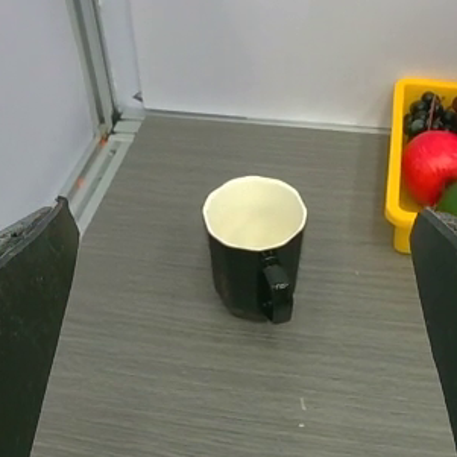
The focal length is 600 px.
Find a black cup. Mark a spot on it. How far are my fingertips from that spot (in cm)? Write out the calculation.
Where the fingertips would meet: at (247, 228), depth ≈ 14.9 cm
Black cup: at (254, 216), depth ≈ 51.4 cm
Ahead = object depth − fingertip depth = 51.4 − 14.9 = 36.5 cm
Right of the fingertips ≈ -0.3 cm
Down from the fingertips ≈ 3.4 cm
Total distance = √(ahead² + right² + down²) = √(36.5² + (-0.3)² + 3.4²) = 36.7 cm
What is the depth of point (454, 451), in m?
0.43
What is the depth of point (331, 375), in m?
0.48
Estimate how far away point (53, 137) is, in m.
0.69
